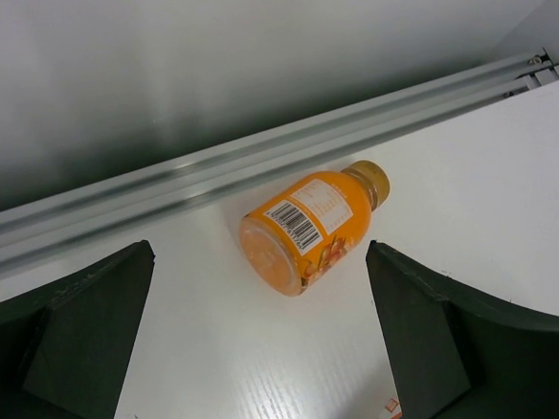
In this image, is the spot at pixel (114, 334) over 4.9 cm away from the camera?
Yes.

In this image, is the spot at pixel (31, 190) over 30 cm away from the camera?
Yes.

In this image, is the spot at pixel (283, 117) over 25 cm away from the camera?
Yes.

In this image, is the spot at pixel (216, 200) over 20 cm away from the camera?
Yes.

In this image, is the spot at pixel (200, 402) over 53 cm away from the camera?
No.

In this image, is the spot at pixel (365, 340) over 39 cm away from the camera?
No.

